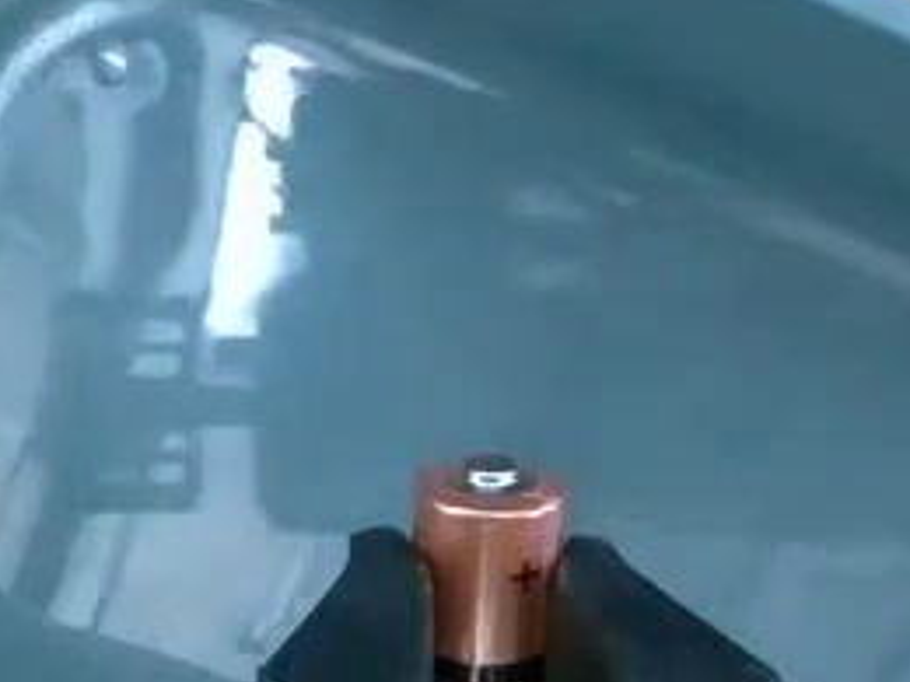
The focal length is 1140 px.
The copper-topped battery near (491, 508) is approximately 0.011 meters in width.
The object referred to as the copper-topped battery near (491, 508) is roughly 0.017 meters long.
